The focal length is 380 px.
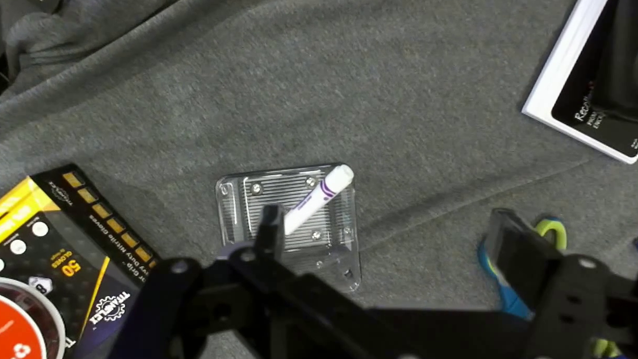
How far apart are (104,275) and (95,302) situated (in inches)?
0.91

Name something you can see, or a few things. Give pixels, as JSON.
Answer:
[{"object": "clear bowl", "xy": [231, 212]}, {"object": "white marker", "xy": [319, 200]}]

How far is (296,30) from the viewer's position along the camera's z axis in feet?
1.109

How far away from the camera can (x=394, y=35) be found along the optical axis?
13.68 inches

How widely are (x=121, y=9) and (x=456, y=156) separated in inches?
12.45

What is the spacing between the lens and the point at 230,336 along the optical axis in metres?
0.377

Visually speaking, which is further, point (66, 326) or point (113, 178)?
point (113, 178)

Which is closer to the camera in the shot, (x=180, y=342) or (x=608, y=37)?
(x=180, y=342)

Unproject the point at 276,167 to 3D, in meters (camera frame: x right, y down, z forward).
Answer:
(-0.039, -0.011, 0.355)

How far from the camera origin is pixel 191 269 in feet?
0.349

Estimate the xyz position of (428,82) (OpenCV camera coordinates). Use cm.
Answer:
(10.3, -9.1, 35.9)

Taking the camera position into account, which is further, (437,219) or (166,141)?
(437,219)

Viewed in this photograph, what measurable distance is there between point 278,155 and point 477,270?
23.3 centimetres

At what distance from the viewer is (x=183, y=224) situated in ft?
1.165

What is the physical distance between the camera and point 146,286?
0.099m

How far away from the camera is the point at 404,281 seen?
15.13 inches

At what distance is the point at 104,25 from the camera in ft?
0.989

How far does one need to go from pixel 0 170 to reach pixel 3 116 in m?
0.048
